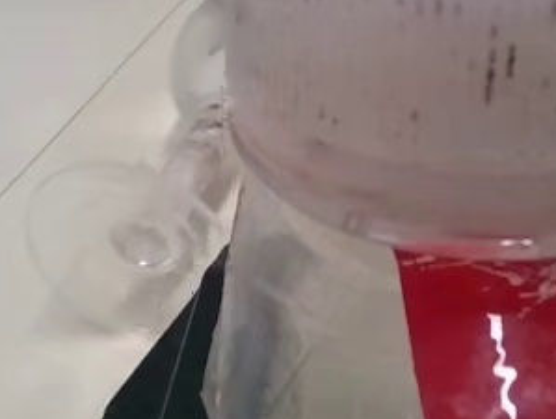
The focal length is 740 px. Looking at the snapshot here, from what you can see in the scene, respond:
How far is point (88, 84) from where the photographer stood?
16.84 inches

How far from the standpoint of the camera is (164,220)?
304 mm

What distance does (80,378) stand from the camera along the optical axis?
0.841 feet

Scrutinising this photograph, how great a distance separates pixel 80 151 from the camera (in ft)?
1.209

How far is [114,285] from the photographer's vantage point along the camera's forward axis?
0.286m

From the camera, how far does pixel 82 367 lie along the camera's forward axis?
0.852 ft

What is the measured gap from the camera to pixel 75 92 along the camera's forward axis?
421 mm

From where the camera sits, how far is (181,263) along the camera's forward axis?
11.31 inches
